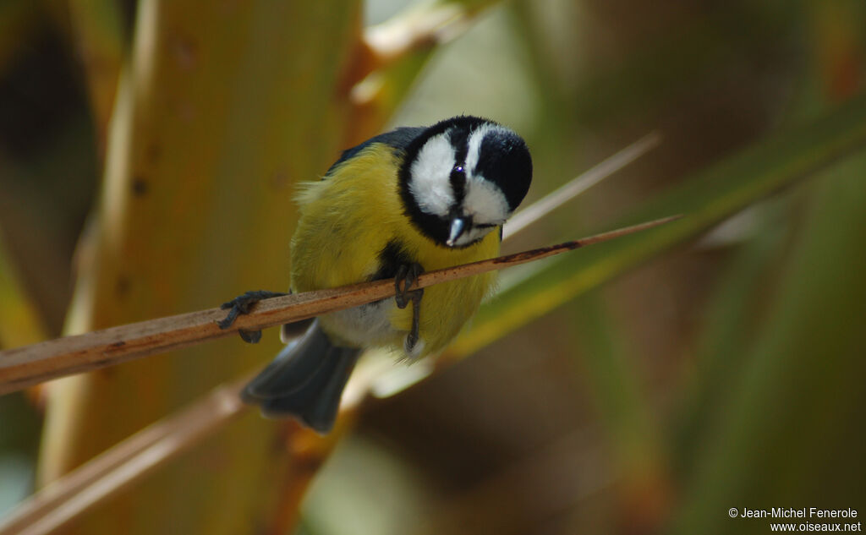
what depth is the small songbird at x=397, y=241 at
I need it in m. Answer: 0.279 m.
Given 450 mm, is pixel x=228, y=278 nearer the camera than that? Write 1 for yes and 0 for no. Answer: 1
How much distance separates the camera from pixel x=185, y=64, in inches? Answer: 11.1 in.
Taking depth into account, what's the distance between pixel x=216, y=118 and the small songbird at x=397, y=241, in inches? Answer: 2.1 in.
